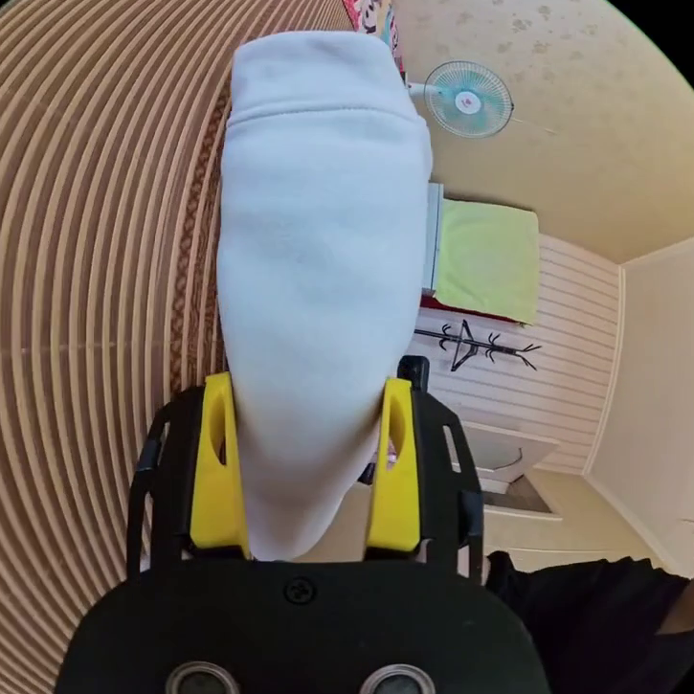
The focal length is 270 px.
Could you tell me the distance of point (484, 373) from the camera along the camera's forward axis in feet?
8.104

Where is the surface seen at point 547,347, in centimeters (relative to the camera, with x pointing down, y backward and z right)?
(-5.8, -233.8, 202.8)

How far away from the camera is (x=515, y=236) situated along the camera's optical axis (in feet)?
6.904

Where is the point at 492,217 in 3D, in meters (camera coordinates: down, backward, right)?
(-1.179, -2.132, 1.326)

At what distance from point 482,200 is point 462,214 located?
260 millimetres

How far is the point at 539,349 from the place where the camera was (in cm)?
235.2

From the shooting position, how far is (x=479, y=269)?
2211 millimetres

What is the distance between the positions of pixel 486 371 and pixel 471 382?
18.4 cm

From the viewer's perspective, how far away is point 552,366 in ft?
7.651

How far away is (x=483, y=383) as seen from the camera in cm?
247.8

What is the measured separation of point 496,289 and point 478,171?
0.995 m

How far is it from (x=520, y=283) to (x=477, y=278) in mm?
412

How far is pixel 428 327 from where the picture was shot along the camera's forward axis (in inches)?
99.68

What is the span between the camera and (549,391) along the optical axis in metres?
2.317

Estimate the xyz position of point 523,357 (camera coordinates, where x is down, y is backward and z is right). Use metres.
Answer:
(0.057, -2.381, 1.748)

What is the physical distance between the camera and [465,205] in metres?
2.183
